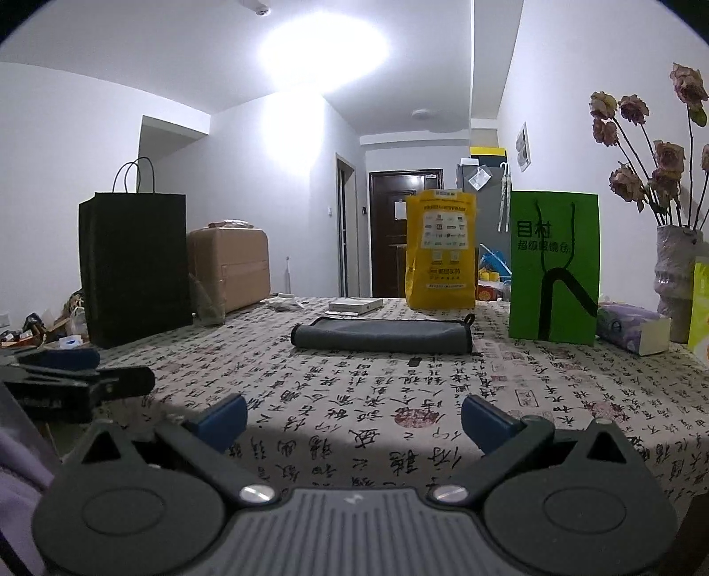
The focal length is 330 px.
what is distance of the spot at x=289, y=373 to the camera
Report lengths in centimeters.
42.5 cm
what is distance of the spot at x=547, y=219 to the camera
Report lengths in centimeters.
48.5 cm
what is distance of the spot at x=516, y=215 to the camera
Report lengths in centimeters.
51.7 cm
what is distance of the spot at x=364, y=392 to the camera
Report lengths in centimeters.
36.6 cm
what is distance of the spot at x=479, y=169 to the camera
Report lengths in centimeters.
296.5 cm
